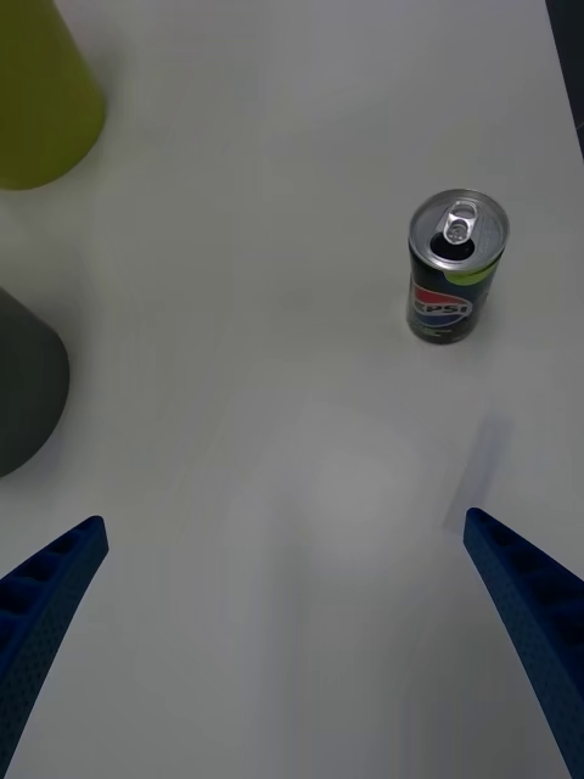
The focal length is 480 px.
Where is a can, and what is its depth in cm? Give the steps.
Location: (455, 268)
Endpoints: (410, 257), (493, 276)
Size in the image = √((493 - 410)² + (276 - 257)²) = 85 px
Actual size ≈ 4.7 cm
Distance from the camera = focal length × actual size / size in the image = 480 × 4.7 / 85 = 26.5 cm
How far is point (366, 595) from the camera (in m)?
0.306
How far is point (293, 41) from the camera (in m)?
0.466
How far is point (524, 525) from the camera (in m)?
0.298
